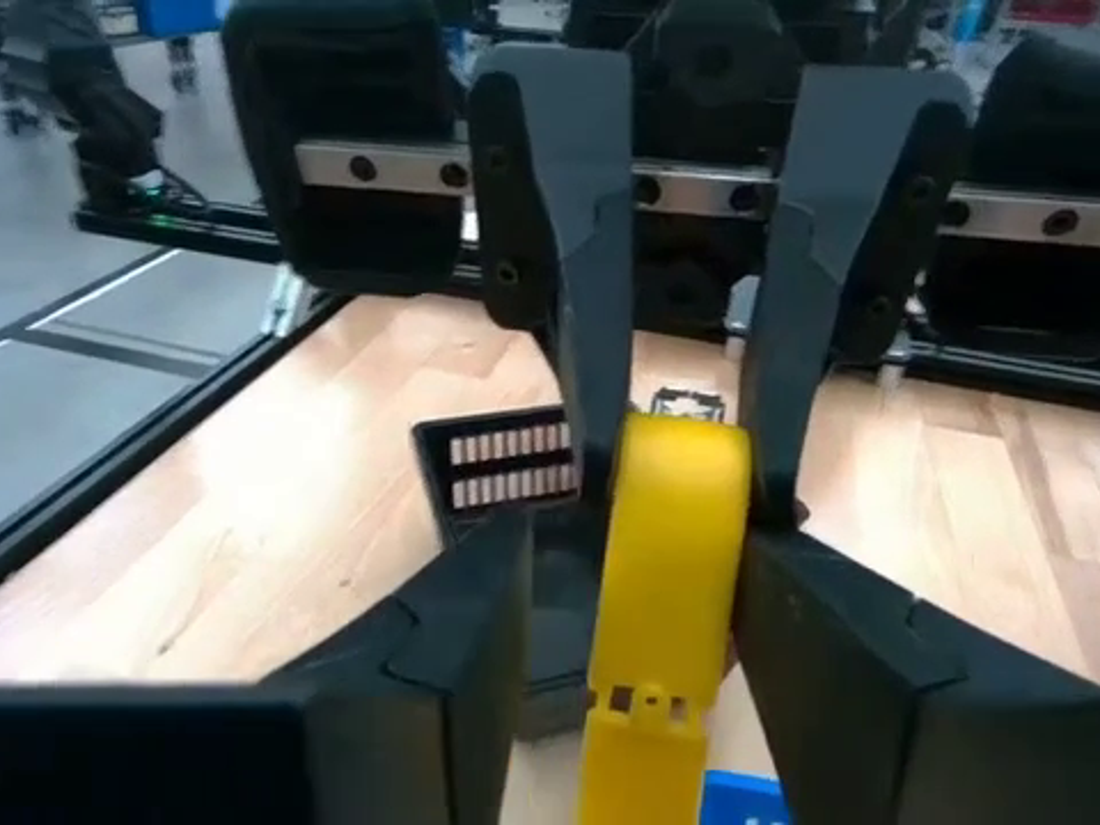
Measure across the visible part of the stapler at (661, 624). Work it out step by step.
Physical span ≈ 1.7 cm
Edge pixels: (598, 615), (729, 634)
Span in pixels = √((729 − 598)² + (634 − 615)²) = 132 px
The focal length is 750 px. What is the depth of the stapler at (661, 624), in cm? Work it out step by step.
Depth = focal length × physical span / span in pixels = 750 × 1.7 / 132 = 9.7 cm
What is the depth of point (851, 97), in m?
0.119
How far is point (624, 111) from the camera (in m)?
0.125
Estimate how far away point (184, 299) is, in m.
2.171
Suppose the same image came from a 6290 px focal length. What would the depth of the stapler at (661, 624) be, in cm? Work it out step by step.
Depth = focal length × physical span / span in pixels = 6290 × 1.7 / 132 = 81.0 cm
